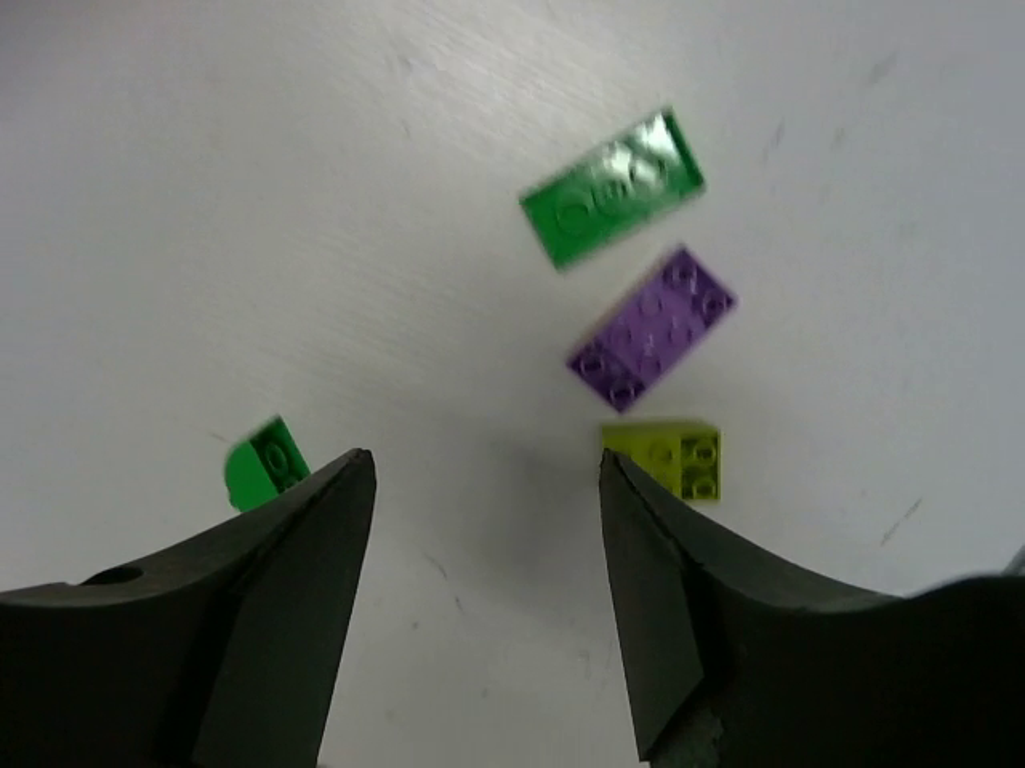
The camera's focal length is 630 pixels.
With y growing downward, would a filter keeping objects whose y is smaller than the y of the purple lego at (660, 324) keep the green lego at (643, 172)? yes
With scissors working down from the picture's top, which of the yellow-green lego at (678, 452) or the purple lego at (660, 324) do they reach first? the purple lego
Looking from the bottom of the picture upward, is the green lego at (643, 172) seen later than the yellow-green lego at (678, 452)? yes
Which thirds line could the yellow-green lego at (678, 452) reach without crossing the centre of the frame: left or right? right
